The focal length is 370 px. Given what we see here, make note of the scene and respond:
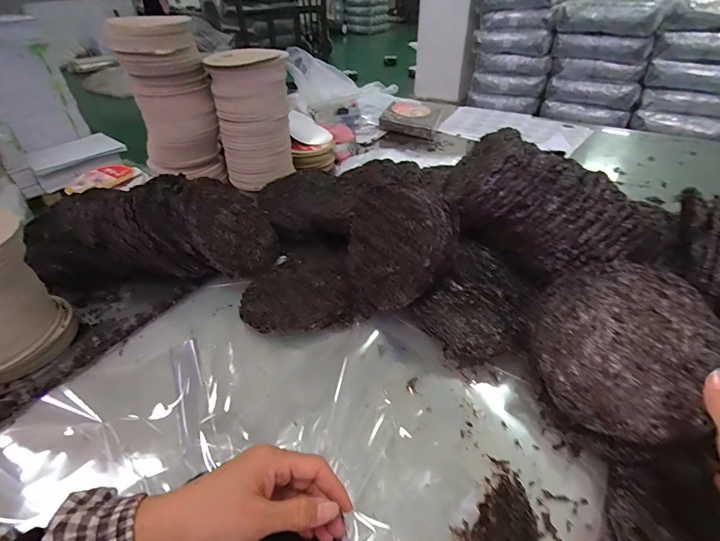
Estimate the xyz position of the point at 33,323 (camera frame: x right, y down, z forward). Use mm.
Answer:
(-465, 75, 526)

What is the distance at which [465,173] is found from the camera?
25.39 inches

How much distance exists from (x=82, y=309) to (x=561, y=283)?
775 millimetres

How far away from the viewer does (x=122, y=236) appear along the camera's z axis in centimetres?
62.1

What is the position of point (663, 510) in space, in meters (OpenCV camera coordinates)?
(0.335, 0.264, 0.408)

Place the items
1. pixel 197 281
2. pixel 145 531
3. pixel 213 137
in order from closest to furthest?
pixel 145 531 → pixel 197 281 → pixel 213 137

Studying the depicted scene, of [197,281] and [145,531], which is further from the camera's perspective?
[197,281]

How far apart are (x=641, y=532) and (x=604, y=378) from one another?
15.3 cm

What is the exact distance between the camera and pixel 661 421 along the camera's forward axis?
1.322ft

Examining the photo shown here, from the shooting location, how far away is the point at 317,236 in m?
0.751

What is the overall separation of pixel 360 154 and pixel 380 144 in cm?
12.2

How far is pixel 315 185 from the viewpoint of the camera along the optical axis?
0.860 metres

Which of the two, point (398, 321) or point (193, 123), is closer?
point (398, 321)

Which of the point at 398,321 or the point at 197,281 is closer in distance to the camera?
the point at 398,321

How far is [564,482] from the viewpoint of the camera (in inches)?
16.68

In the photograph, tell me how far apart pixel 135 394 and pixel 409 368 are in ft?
1.148

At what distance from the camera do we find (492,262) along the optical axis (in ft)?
2.034

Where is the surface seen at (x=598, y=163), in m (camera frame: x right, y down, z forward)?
(0.703, -0.315, 1.088)

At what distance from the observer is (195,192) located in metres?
0.652

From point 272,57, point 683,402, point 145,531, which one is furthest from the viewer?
point 272,57

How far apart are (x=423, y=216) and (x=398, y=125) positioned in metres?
0.833

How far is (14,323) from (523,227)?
0.745 m

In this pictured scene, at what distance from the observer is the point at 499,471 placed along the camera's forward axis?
43.0 cm
